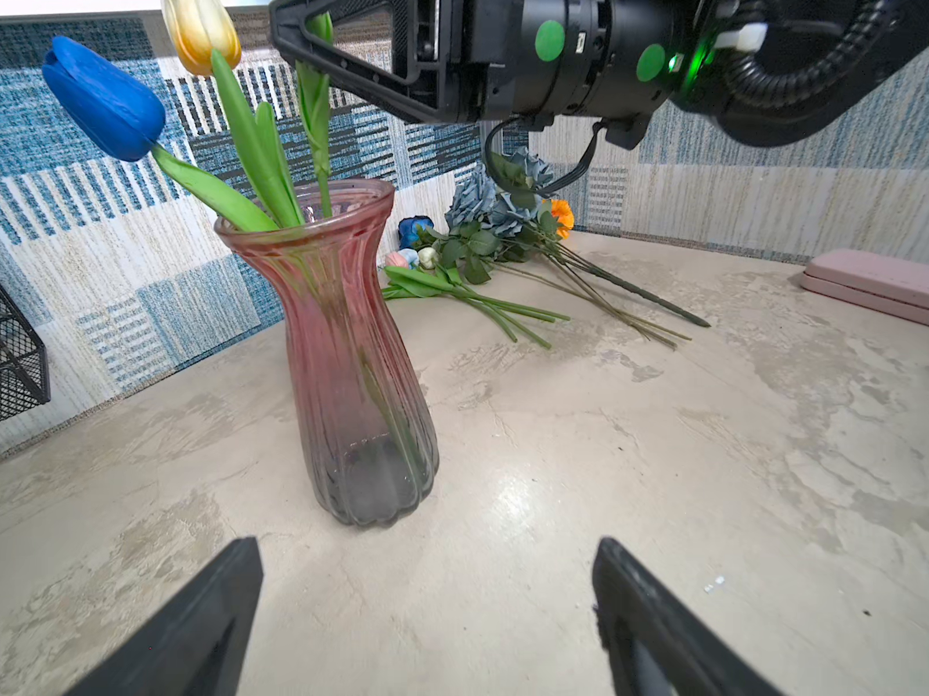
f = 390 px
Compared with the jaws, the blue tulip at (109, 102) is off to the left.
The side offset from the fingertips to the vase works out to three centimetres left.
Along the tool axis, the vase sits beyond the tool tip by fourteen centimetres.
